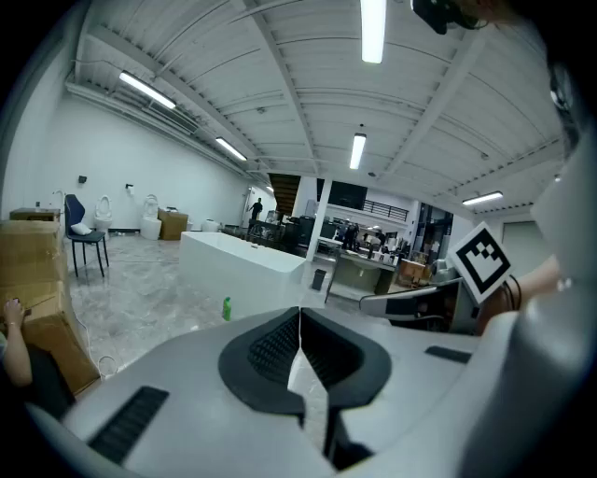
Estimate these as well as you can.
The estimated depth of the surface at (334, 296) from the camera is 2.2 m.
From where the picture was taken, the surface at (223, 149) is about 4.0 m away.
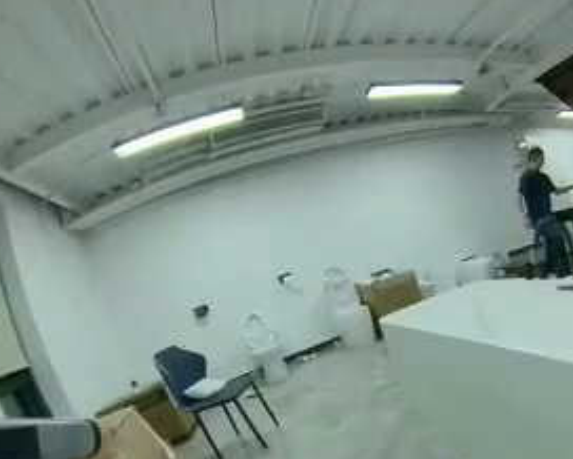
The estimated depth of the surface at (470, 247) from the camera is 4.7 m.
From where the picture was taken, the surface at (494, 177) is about 5.1 m away.
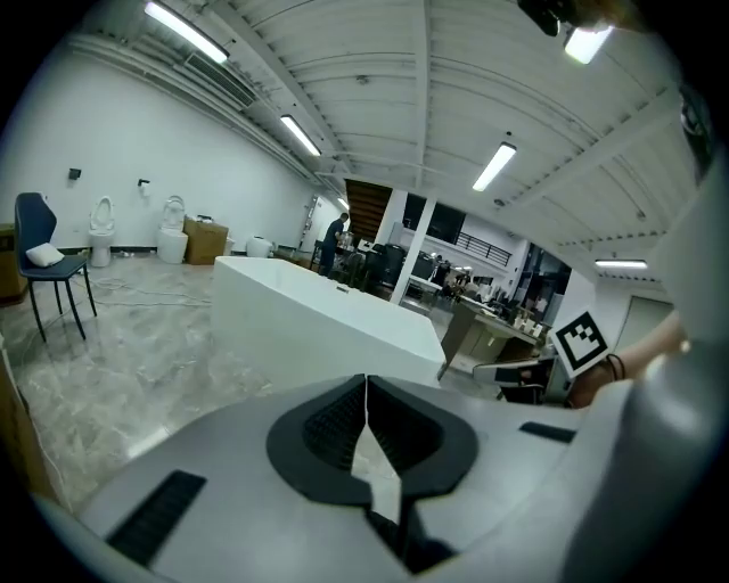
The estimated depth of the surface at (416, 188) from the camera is 3.7 m.
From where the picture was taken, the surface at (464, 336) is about 1.5 m away.
